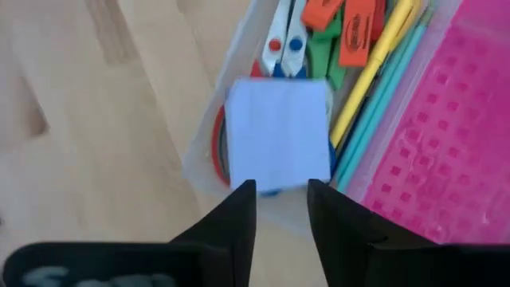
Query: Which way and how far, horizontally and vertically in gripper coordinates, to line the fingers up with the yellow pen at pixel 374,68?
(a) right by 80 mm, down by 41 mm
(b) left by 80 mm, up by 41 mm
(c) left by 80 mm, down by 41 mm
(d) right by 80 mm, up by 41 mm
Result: d
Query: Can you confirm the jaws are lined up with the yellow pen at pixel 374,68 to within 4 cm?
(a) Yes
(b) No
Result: b
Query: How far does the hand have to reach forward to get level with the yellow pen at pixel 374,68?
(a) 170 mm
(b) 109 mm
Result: b
